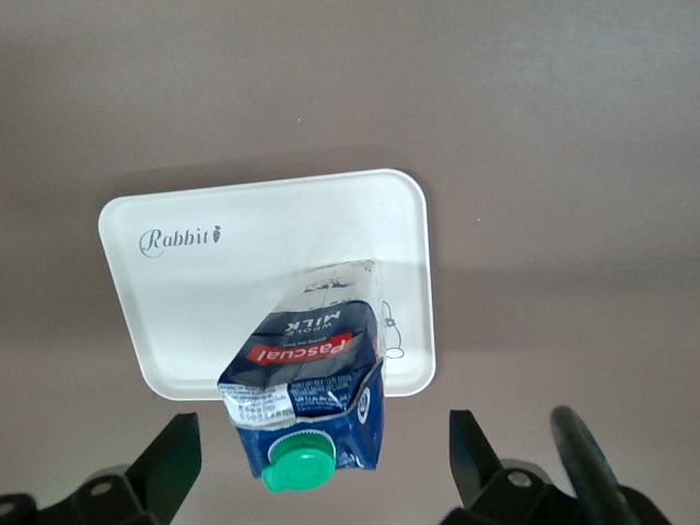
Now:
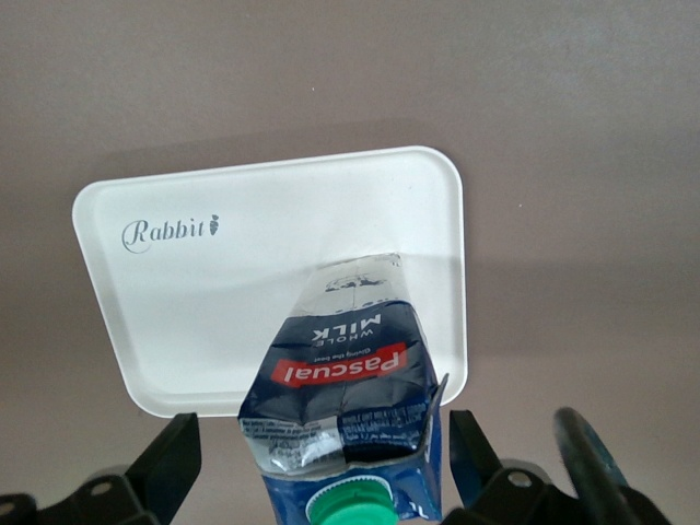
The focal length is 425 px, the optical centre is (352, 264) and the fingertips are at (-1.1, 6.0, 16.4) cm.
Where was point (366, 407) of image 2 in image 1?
[310, 377]
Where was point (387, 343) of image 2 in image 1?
[339, 333]
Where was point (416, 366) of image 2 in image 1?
[353, 350]
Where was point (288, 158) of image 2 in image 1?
[278, 178]
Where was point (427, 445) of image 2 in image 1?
[362, 410]
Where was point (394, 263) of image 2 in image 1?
[367, 268]
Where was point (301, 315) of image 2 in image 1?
[280, 311]
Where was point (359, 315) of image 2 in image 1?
[325, 311]
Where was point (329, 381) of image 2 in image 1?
[291, 361]
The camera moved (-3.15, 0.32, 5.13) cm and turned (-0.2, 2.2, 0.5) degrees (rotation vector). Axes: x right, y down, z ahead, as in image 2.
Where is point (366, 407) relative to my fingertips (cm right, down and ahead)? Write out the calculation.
In image 1: (310, 377)
Lens distortion: small
Without the rotation = (310, 377) rotated by (0.2, -2.2, -0.5) degrees = (294, 376)
Shift in x = 294 - 366 = -72 px
Pixels from centre = 294 - 352 = -58 px
Depth = (focal length * move right - pixels from centre * move ahead) / shift = (425 * (-3.15) - (-58) * 5.13) / (-72) = (-1338.75 - (-297.54)) / (-72) = -1041.21 / (-72) = 14.5 cm
Right of the camera = (x - centre x) * depth / focal length = (366 - 352) * 14.5 / 425 = 0.5 cm
Down from the camera = (y - centre y) * depth / focal length = (407 - 264) * 14.5 / 425 = 4.9 cm
From the fingertips = (right, down, depth) - fingertips = (0.5, 4.9, 14.5) - (-1.1, 6.0, 16.4) = (1.6, -1.1, -1.9) cm
Would closing now pinch that exact spot? maybe
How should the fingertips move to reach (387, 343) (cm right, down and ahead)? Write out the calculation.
In image 1: (339, 333)
Lens distortion: small
Without the rotation = (339, 333) rotated by (0.2, -2.2, -0.5) degrees = (323, 332)
Shift in x = 323 - 387 = -64 px
Pixels from centre = 323 - 352 = -29 px
Depth = (focal length * move right - pixels from centre * move ahead) / shift = (425 * (-3.15) - (-29) * 5.13) / (-64) = (-1338.75 - (-148.77)) / (-64) = -1189.98 / (-64) = 18.6 cm
Right of the camera = (x - centre x) * depth / focal length = (387 - 352) * 18.6 / 425 = 1.5 cm
Down from the camera = (y - centre y) * depth / focal length = (343 - 264) * 18.6 / 425 = 3.5 cm
From the fingertips = (right, down, depth) - fingertips = (1.5, 3.5, 18.6) - (-1.1, 6.0, 16.4) = (2.6, -2.5, 2.2) cm
Would closing now pinch that exact spot? no
